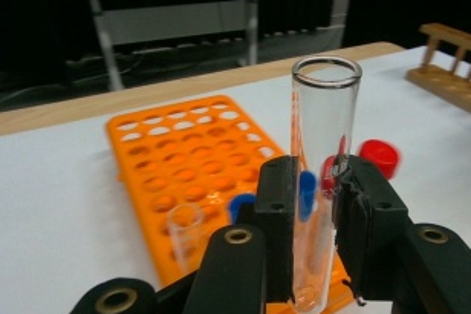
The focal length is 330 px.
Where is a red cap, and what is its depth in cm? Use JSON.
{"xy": [378, 150], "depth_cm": 16.3}
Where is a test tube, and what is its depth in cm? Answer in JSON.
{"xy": [326, 75], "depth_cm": 7.6}
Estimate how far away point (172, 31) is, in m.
1.66
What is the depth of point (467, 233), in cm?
29.2
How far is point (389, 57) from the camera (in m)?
0.62
